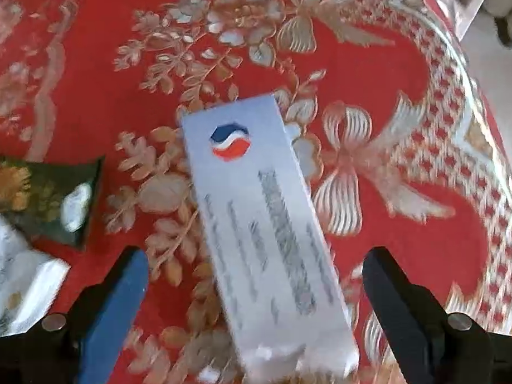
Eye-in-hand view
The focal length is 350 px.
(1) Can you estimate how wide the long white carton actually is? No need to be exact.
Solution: Around 0.05 m across.
